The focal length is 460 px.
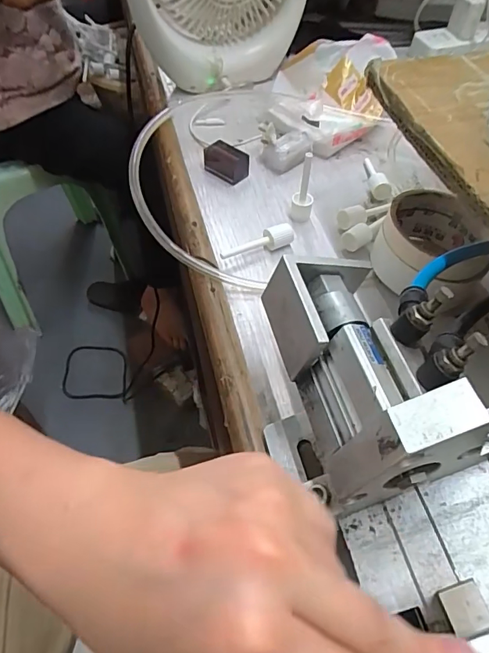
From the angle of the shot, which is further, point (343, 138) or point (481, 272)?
point (343, 138)

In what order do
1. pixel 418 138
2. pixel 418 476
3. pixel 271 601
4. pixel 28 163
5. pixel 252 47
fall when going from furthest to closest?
1. pixel 28 163
2. pixel 252 47
3. pixel 418 138
4. pixel 418 476
5. pixel 271 601

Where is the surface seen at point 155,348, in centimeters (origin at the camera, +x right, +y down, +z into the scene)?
(-21.1, 5.2, 112.9)

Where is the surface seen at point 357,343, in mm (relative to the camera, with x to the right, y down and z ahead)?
(53, 8, 211)

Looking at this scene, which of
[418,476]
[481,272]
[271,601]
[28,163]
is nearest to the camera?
[271,601]

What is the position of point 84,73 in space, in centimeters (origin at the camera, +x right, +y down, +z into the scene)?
(-30.4, -48.5, 88.4)

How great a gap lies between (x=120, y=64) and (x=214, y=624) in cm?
95.6

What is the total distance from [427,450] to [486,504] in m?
0.068

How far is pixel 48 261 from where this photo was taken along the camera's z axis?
4.399ft

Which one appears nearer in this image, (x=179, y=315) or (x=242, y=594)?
(x=242, y=594)

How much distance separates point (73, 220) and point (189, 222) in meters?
1.143

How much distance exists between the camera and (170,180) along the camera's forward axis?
427 mm

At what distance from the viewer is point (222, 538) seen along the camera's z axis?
0.144 metres

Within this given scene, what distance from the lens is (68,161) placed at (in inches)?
34.46

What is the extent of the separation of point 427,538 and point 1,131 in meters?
0.917

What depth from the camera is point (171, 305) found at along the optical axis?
1.061 meters

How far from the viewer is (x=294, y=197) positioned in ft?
1.308

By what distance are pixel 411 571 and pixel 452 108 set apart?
26.4cm

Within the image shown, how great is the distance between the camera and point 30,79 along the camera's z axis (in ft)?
2.548

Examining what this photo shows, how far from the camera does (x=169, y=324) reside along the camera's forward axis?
42.75 inches

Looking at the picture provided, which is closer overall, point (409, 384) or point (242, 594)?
point (242, 594)

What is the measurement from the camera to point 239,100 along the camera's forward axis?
0.504m

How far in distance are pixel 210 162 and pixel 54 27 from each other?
1.740 ft
